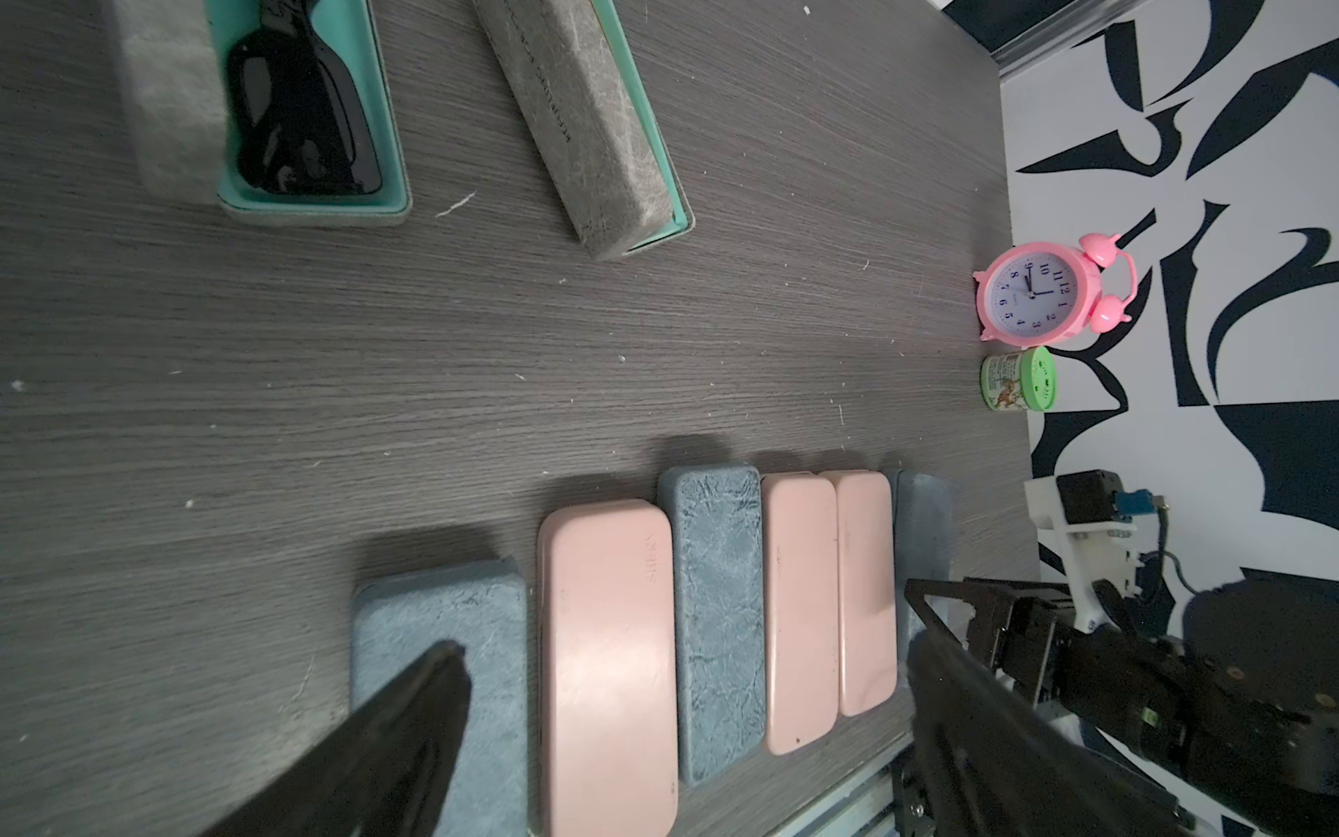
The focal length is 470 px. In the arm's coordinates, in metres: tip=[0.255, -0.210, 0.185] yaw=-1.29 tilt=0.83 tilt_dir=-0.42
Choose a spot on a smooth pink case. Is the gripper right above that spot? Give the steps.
Smooth pink case: at (607, 568)
Spot straight below the gripper: (497, 563)
Gap right in the image ≈ 0.050 m
Gap up in the image ≈ -0.006 m
Image right, in the arm's axes = (cos(yaw), sin(yaw)) = (cos(-1.29), sin(-1.29)) = (0.277, -0.961)
Image up, in the arm's axes = (-sin(yaw), cos(yaw)) = (0.961, 0.277)
Move = gap right × image right + gap up × image up = 0.050 × (0.277, -0.961) + (-0.006) × (0.961, 0.277) = (0.008, -0.050) m
New position = tip + move = (0.255, -0.210) + (0.008, -0.050) = (0.263, -0.260) m
Distance to move = √(0.008² + (-0.050)²) = 0.051 m
Lined up (within 0.02 m)? 0.051 ≥ 0.02, so no
